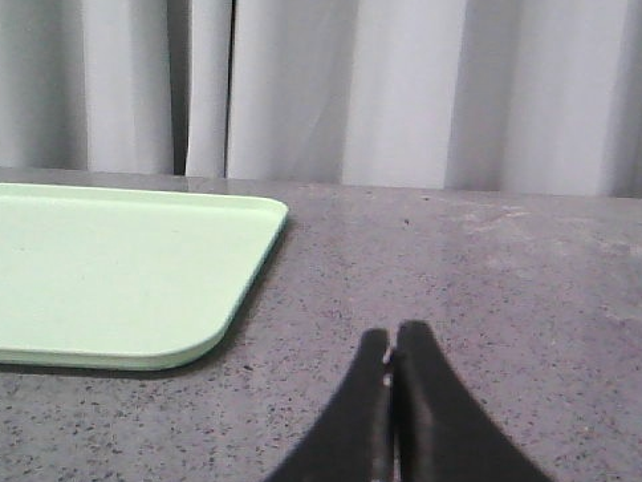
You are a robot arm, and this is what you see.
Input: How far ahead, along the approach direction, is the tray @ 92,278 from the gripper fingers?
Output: Around 279 millimetres to go.
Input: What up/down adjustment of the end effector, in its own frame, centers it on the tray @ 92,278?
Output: Go 127 millimetres down.
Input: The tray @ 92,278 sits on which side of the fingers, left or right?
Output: Left, that's it.
